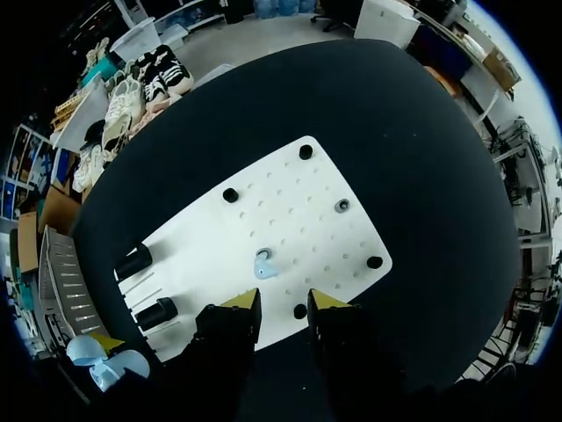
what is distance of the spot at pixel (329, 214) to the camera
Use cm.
16 centimetres
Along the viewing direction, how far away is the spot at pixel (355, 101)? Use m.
0.19 metres
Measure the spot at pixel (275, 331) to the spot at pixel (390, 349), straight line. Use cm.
14 centimetres
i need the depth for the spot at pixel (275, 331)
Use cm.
15 centimetres
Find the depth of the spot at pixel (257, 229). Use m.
0.16 metres
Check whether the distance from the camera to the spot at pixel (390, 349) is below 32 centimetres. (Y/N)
Y
